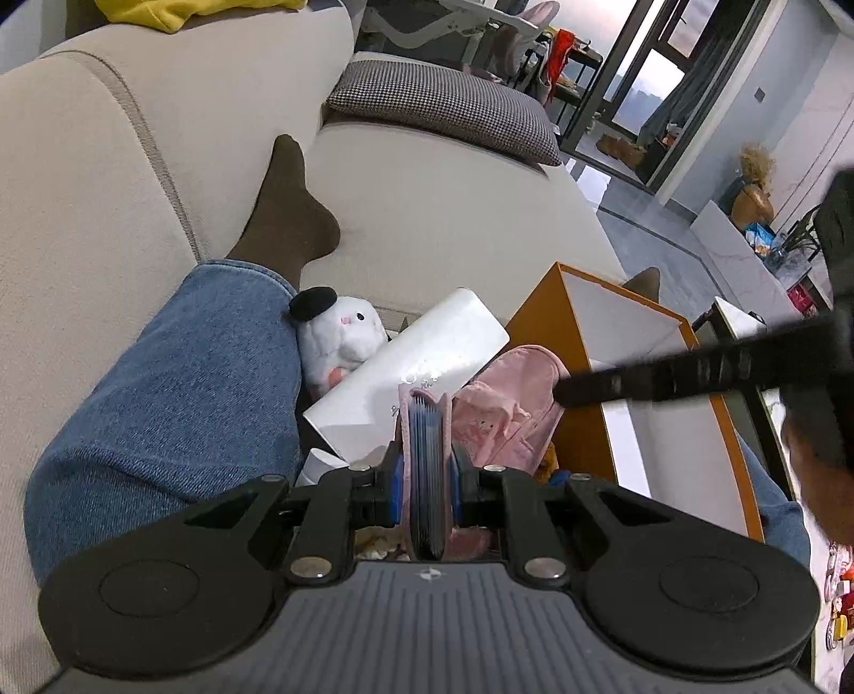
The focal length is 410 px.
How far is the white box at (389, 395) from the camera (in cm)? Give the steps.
Physical span ≈ 14.6 cm
Endpoints: (331, 447), (489, 310)
Span in the image = √((489 - 331)² + (447 - 310)²) = 209 px
Depth = focal length × physical span / span in the image = 410 × 14.6 / 209 = 28.6 cm
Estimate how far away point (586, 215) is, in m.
0.73
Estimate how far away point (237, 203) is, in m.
0.40
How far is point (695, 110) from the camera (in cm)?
246.4
